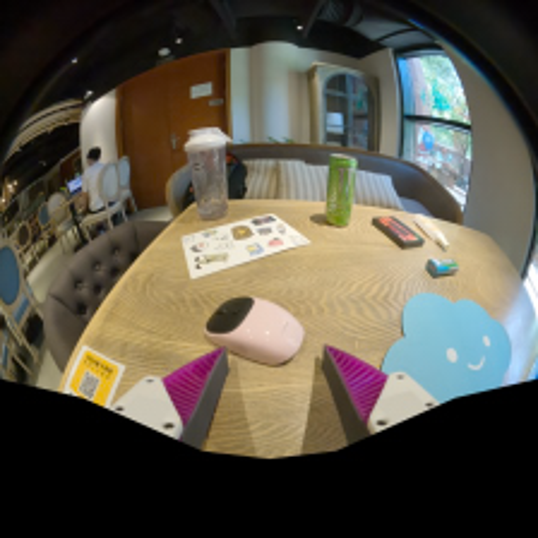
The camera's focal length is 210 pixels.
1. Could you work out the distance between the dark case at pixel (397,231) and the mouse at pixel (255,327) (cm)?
36.8 cm
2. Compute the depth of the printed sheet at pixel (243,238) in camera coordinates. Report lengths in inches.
15.6 in
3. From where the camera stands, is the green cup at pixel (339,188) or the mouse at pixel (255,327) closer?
The mouse
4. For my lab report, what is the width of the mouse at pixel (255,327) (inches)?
2.4 in
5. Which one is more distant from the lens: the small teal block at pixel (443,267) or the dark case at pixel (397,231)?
The dark case
